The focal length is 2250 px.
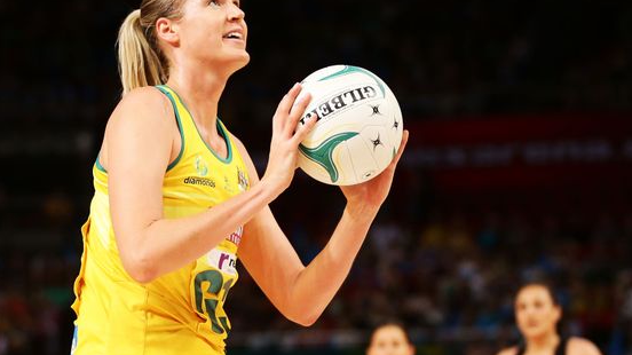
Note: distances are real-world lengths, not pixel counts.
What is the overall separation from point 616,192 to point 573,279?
4.86 m

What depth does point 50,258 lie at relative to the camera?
34.0 m

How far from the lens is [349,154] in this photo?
6.03 meters

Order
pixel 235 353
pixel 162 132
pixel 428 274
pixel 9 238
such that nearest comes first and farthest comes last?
1. pixel 162 132
2. pixel 235 353
3. pixel 428 274
4. pixel 9 238

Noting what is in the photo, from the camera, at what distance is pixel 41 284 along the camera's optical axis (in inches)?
1278

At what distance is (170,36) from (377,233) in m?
27.0

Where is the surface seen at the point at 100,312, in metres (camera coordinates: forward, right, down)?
(5.64, -0.54, 0.34)

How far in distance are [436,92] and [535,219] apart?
3.46m

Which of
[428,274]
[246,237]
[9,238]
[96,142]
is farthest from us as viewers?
[9,238]

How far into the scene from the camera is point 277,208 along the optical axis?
117 feet

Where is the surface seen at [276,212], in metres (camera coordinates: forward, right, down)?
(35.52, -0.62, 0.55)

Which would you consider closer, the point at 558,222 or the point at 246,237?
the point at 246,237

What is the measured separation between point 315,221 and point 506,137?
353cm

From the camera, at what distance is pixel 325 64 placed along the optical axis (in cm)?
3896

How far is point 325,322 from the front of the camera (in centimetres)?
2817

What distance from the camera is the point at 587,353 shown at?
13133 millimetres

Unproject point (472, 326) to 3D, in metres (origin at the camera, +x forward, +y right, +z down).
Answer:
(26.44, 1.83, 1.75)

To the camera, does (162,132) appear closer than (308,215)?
Yes

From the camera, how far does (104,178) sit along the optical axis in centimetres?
579

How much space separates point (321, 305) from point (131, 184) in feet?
4.37

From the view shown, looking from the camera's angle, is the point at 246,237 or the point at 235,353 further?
the point at 235,353

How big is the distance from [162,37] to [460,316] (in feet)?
70.2

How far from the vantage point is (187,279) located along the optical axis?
5.65m
